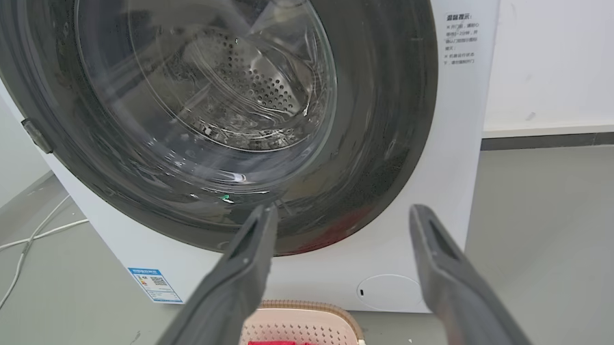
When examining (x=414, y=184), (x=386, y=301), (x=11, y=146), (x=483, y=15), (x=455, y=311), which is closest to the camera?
(x=455, y=311)

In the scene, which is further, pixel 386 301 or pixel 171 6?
pixel 386 301

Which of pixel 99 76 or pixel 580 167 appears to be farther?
pixel 580 167

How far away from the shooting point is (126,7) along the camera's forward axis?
0.412m

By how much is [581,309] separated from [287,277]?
1.771ft

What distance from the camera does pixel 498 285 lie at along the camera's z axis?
625mm

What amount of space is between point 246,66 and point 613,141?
1086 mm

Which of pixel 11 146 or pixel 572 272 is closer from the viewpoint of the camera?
pixel 572 272

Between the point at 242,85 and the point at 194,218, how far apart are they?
207mm

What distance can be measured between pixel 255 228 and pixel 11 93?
0.502 meters

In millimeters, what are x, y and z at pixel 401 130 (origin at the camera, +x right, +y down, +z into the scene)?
(98, -43, 345)

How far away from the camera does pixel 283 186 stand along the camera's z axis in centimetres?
46.1

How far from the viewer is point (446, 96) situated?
14.10 inches

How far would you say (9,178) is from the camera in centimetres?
125.1

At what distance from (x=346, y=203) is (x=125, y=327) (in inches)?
24.67

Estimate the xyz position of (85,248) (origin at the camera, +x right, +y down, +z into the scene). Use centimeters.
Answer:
(-65.0, 22.4, 102.0)

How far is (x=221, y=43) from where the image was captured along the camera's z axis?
1.407ft

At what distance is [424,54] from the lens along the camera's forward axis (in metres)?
0.296

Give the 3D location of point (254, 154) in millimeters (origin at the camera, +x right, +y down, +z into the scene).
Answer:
(-75, -25, 498)

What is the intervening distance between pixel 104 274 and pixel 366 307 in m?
0.703

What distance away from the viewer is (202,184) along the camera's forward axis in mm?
500

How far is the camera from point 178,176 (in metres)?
0.500

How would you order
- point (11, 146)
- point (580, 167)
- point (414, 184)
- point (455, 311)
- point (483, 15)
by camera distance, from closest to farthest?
point (455, 311), point (483, 15), point (414, 184), point (580, 167), point (11, 146)
